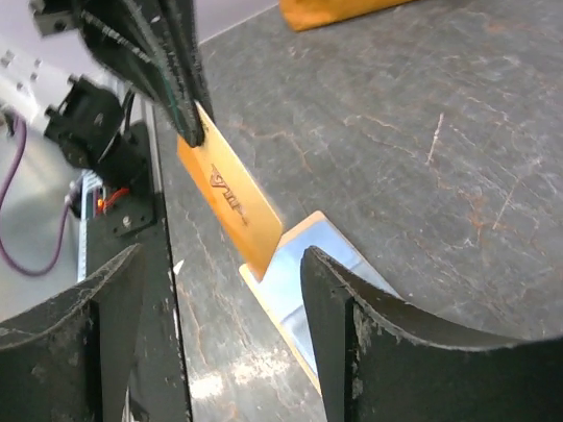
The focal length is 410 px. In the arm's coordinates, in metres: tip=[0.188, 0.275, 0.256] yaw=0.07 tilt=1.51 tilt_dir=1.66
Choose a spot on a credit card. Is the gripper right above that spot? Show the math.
Credit card: pixel (251, 221)
Going straight down, the gripper lands at: (331, 387)
Offset right in the image ≈ 0.008 m (measured in the arm's xy plane; from this camera angle, the point appears left of the landing spot)
Offset up in the image ≈ 0.023 m
Image right, in the arm's axes = (cos(yaw), sin(yaw)) = (cos(0.07), sin(0.07)) = (0.998, 0.070)
Image up, in the arm's axes = (-sin(yaw), cos(yaw)) = (-0.070, 0.998)
Move = offset right · image right + offset up · image up = 0.008 · (0.998, 0.070) + 0.023 · (-0.070, 0.998) = (0.006, 0.024) m
New position = tip + move = (0.188, 0.275) + (0.006, 0.024) = (0.194, 0.299) m
Distance to move = √(0.006² + 0.024²) = 0.025 m
Lined up (within 0.02 m)? 0.025 ≥ 0.02, so no
